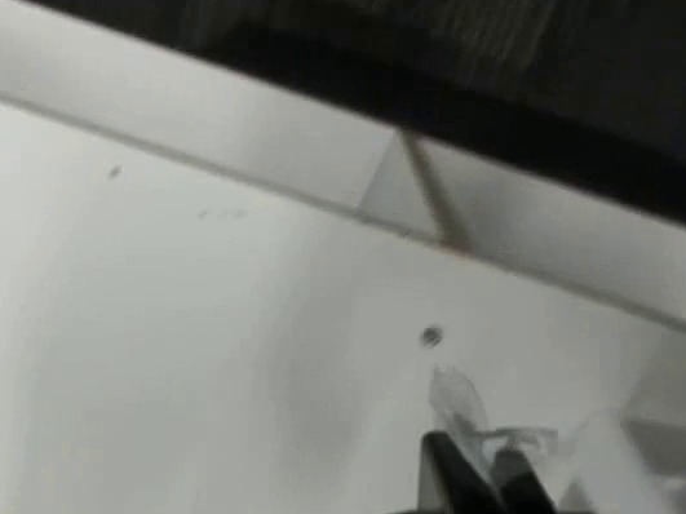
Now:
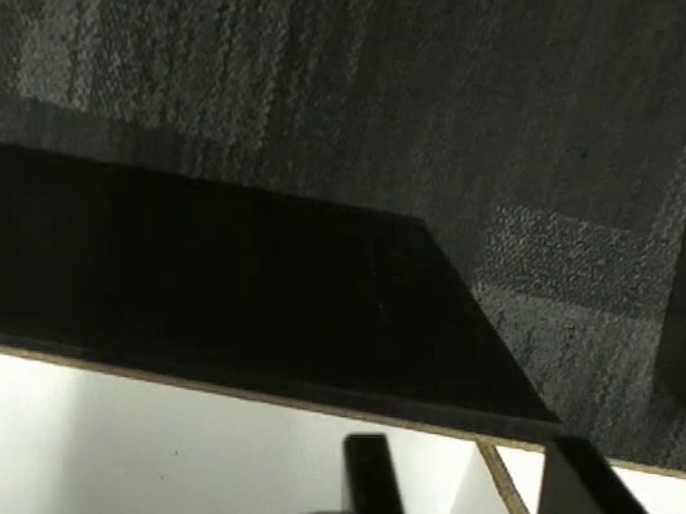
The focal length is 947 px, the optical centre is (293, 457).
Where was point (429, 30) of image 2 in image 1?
out of view
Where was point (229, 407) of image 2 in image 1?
[613, 215]
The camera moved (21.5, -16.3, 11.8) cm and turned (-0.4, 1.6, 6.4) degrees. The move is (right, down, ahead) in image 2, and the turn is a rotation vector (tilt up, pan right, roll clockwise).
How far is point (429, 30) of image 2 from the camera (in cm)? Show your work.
Same point in image 1: out of view, so can't triangulate
Estimated depth ≈ 89.6 cm
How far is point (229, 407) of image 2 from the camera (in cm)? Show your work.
Same point in image 1: (613, 215)
Lens distortion: small
Without the rotation = (613, 215) rotated by (0.4, -1.6, -6.4) degrees = (555, 178)
Shift in x = 555 − 229 = 326 px
Pixels from centre = 555 − 293 = 262 px
Depth = (focal length × move right − pixels from centre × move ahead) ÷ shift = (947 × 21.5 − 262 × 11.8) ÷ 326 = (20360.5 − 3091.6) ÷ 326 = 17268.9 ÷ 326 = 53.0 cm
